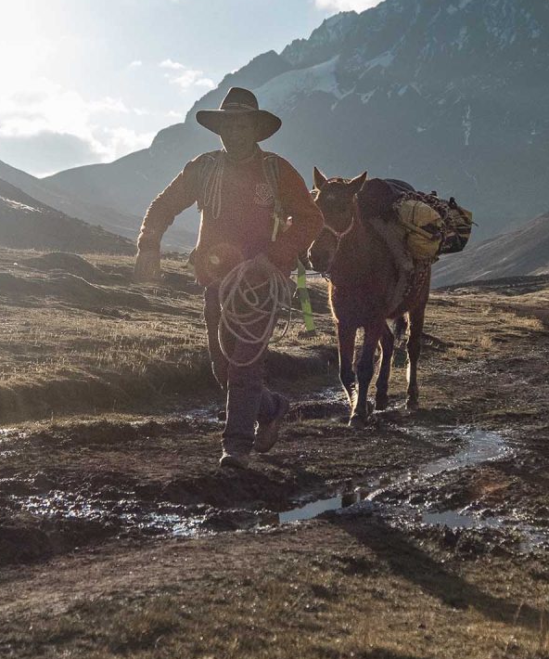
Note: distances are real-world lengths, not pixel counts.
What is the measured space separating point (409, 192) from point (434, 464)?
15.7 ft

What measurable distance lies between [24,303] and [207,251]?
20.6 m

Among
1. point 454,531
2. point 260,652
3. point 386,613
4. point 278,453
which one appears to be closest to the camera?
point 260,652

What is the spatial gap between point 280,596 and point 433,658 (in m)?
1.09

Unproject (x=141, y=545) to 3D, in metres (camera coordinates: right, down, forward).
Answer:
(-1.04, 1.68, 5.69)

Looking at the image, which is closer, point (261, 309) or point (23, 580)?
point (23, 580)

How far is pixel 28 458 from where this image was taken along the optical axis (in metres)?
7.74

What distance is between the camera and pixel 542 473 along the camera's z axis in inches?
311

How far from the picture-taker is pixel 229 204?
283 inches

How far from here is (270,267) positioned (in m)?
7.24

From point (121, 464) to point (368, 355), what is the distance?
370cm

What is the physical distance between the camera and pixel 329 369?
55.2 feet

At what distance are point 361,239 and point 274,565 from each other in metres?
5.84

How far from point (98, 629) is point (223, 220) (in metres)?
4.39

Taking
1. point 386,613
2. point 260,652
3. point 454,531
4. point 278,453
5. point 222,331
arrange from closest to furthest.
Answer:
1. point 260,652
2. point 386,613
3. point 454,531
4. point 222,331
5. point 278,453

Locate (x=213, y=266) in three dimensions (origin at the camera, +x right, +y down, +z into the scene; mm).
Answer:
(-610, -635, 7257)

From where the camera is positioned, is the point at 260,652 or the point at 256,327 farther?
the point at 256,327

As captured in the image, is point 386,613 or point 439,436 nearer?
point 386,613

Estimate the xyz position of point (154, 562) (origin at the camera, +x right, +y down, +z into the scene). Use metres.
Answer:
(-0.83, 1.61, 5.06)

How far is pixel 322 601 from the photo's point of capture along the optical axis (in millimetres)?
4442

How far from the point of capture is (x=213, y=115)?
722cm

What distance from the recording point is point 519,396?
1328cm

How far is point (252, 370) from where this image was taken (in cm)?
719
